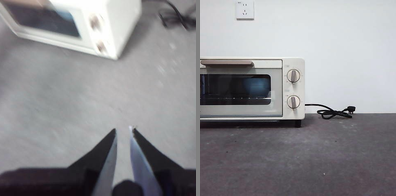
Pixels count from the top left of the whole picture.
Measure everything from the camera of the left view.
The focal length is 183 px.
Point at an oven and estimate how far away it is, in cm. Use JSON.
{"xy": [78, 22], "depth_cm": 44.2}
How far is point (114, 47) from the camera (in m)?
0.478
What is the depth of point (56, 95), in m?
0.503
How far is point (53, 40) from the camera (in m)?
0.556
